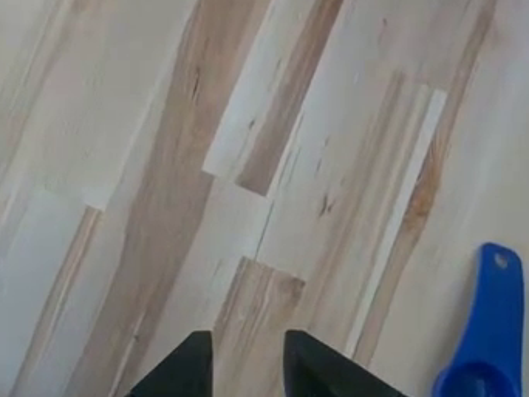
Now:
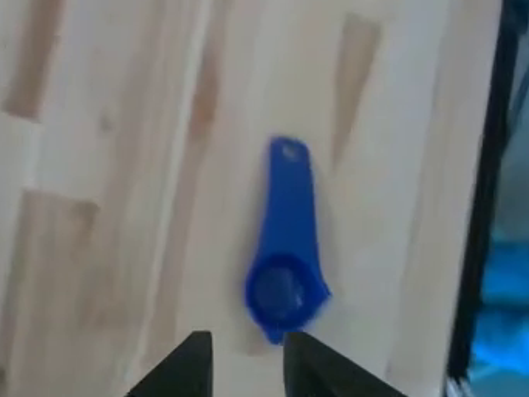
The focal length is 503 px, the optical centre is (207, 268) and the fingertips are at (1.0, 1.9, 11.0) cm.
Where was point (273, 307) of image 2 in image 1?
out of view
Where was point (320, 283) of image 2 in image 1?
out of view
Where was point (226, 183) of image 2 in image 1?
[431, 281]
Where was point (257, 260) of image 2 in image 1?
[454, 363]
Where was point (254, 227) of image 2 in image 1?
[451, 329]
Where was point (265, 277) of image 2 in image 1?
[457, 384]
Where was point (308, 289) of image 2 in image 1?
out of view
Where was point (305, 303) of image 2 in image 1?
out of view
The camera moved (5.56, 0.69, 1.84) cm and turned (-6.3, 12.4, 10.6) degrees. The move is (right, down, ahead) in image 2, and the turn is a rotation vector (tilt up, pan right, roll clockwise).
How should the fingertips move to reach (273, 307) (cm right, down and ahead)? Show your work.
Same point in image 1: out of view, so can't triangulate
Depth by eye ≈ 32.1 cm
Right of the camera = (x − centre x) × depth / focal length = (273 − 207) × 32.1 / 503 = 4.2 cm
Down from the camera = (y − centre y) × depth / focal length = (307 − 268) × 32.1 / 503 = 2.5 cm
Offset = (right, down, depth) − fingertips = (4.2, 2.5, 32.1) − (1.0, 1.9, 11.0) = (3.2, 0.6, 21.1) cm
Would the fingertips close on that exact spot? no
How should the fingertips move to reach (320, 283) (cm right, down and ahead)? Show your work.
Same point in image 1: out of view, so can't triangulate
Depth by eye ≈ 32.2 cm
Right of the camera = (x − centre x) × depth / focal length = (320 − 207) × 32.2 / 503 = 7.2 cm
Down from the camera = (y − centre y) × depth / focal length = (283 − 268) × 32.2 / 503 = 1.0 cm
Offset = (right, down, depth) − fingertips = (7.2, 1.0, 32.2) − (1.0, 1.9, 11.0) = (6.2, -0.9, 21.2) cm
Would the fingertips close on that exact spot? no
